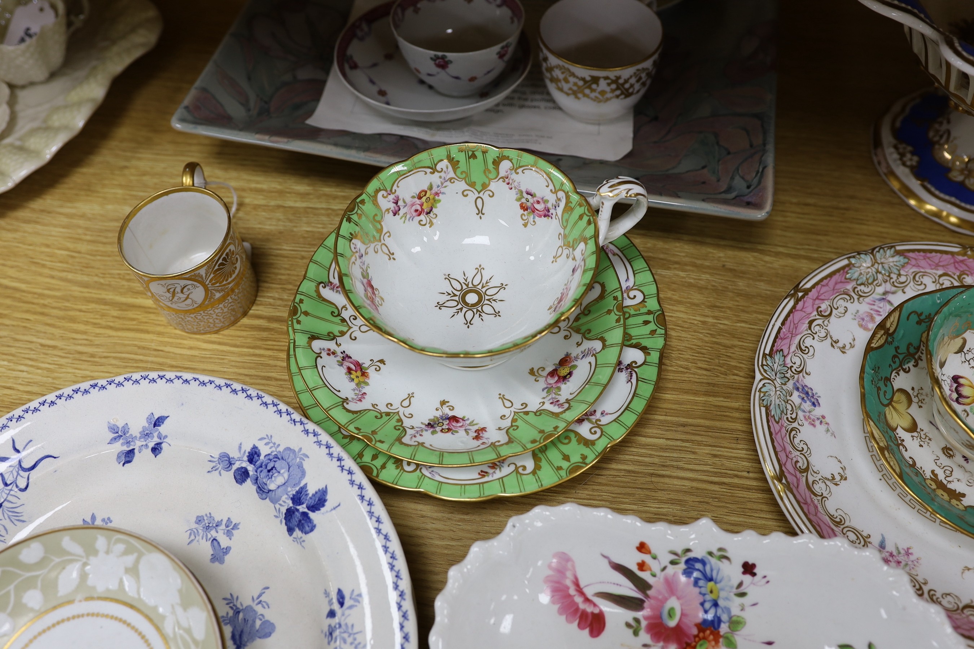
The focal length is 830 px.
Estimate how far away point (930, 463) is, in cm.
30.9
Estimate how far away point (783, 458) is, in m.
0.312
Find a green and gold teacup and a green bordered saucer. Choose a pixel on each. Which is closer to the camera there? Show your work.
Green and gold teacup: pixel (475, 249), depth ≈ 36.0 cm
Green bordered saucer: pixel (569, 442), depth ≈ 31.5 cm
Compare the depths: 31.5 < 36.0
Answer: green bordered saucer
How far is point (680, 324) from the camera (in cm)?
37.2
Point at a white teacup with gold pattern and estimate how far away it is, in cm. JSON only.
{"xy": [189, 256], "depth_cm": 38.0}
